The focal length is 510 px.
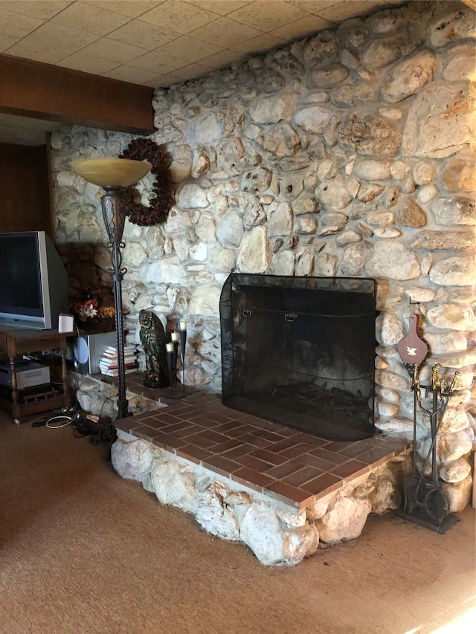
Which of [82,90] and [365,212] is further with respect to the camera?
[82,90]

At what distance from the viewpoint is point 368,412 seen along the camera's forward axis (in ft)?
8.10

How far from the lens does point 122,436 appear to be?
2777 mm

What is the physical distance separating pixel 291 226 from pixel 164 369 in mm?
1266

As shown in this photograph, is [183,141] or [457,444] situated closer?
[457,444]

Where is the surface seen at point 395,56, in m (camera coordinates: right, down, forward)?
(0.69, -1.14, 2.22)

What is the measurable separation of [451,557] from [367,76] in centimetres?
210

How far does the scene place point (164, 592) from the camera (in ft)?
6.08

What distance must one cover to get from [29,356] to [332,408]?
2.63 metres

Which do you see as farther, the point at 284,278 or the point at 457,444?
the point at 284,278

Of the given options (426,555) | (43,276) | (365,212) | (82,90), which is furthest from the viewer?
(43,276)

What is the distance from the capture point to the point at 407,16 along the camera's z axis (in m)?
2.15

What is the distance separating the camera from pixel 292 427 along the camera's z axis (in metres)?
2.61

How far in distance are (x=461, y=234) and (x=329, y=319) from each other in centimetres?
72

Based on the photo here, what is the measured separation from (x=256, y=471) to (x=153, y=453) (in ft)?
2.18

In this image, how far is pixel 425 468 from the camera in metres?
2.32

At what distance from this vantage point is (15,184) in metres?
4.54

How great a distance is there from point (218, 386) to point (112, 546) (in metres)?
1.26

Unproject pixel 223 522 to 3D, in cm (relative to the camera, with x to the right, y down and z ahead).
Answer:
(-6, 89, 217)

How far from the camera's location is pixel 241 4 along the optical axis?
2.12 metres

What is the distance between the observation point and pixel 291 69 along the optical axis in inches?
101

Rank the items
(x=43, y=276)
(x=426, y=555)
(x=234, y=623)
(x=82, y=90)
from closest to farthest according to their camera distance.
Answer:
(x=234, y=623)
(x=426, y=555)
(x=82, y=90)
(x=43, y=276)

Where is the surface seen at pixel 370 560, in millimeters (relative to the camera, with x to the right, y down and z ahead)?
(526, 971, 2012)
